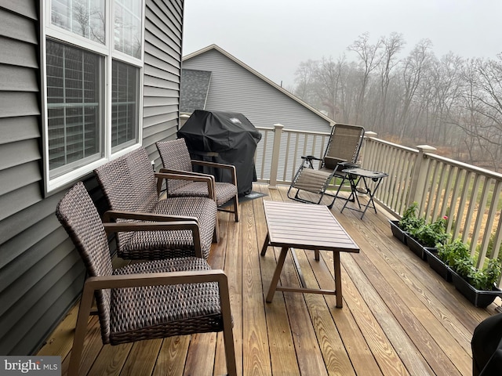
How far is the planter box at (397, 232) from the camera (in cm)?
414.6
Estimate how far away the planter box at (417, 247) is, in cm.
374.4
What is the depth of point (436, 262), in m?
3.354
